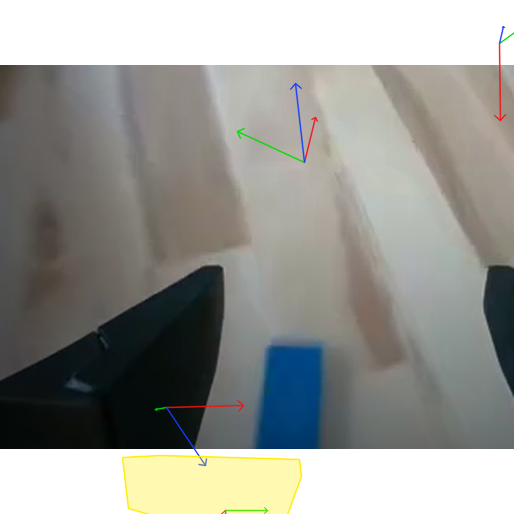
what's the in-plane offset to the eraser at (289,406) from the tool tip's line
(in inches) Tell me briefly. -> Adjust 0.8 inches left and 2.7 inches down.
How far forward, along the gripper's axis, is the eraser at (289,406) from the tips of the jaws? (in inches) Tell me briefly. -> About 1.7 inches along the axis.
